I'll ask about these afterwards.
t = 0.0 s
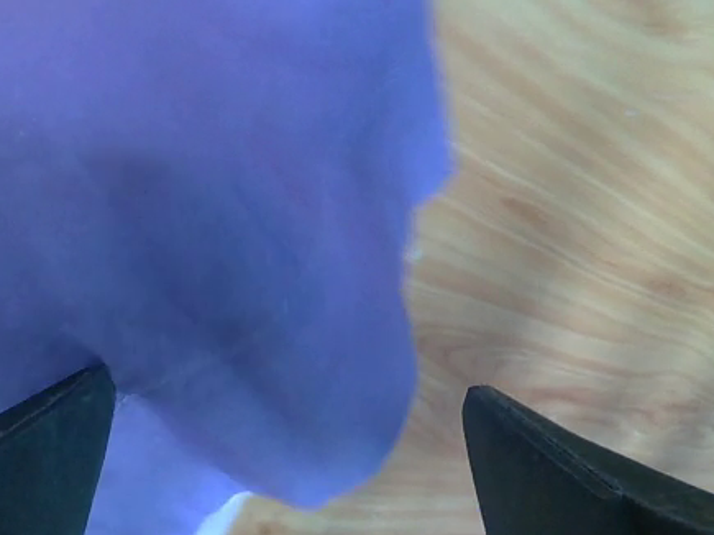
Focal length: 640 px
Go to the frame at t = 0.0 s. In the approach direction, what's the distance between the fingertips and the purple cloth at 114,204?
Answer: Roughly 0.028 meters ahead of the tips.
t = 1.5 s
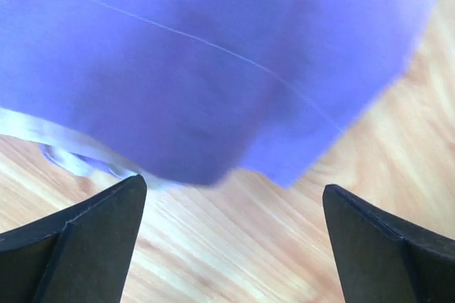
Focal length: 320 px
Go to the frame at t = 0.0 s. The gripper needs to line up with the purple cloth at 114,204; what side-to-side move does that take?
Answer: Best guess: 0.039 meters left.
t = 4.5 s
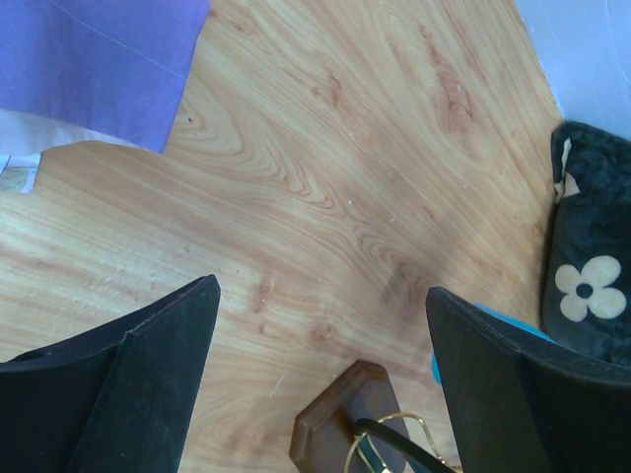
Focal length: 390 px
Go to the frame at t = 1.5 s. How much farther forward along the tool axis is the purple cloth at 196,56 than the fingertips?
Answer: 0.016 meters more.
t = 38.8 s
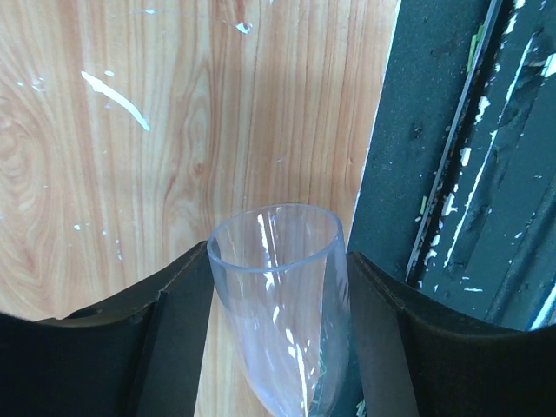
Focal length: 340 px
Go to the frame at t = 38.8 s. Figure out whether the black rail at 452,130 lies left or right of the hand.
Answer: Right, judging by the image.
